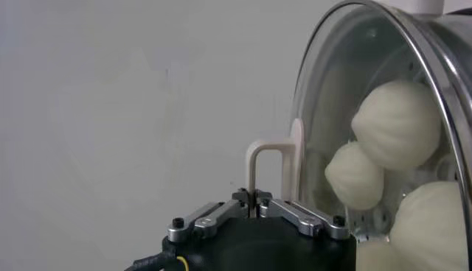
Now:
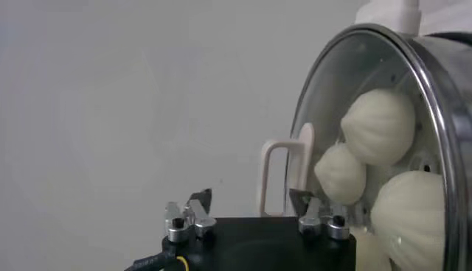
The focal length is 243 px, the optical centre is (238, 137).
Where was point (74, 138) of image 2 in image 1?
[81, 147]
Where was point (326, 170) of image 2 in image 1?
[337, 173]
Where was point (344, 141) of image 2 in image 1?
[355, 141]
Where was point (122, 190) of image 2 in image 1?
[132, 197]
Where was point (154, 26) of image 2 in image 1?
[151, 27]
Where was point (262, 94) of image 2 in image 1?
[268, 91]
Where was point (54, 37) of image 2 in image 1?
[53, 48]
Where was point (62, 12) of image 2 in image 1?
[58, 22]
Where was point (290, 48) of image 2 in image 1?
[295, 40]
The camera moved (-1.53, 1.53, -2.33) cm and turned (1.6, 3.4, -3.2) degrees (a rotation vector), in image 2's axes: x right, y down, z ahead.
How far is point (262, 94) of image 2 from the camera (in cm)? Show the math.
Match in image 1: (268, 91)
Lens distortion: small
With the camera's turn undone = (268, 91) rotated by (-1.6, -3.4, 3.2) degrees = (256, 100)
Parallax in x = 256 - 262 = -6 px, too small to triangulate
Depth ≈ 50.8 cm
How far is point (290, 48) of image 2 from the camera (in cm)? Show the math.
Match in image 1: (295, 40)
Lens distortion: small
With the camera's turn undone = (295, 40) rotated by (-1.6, -3.4, 3.2) degrees = (284, 52)
Parallax in x = 284 - 290 = -6 px, too small to triangulate
Depth ≈ 49.6 cm
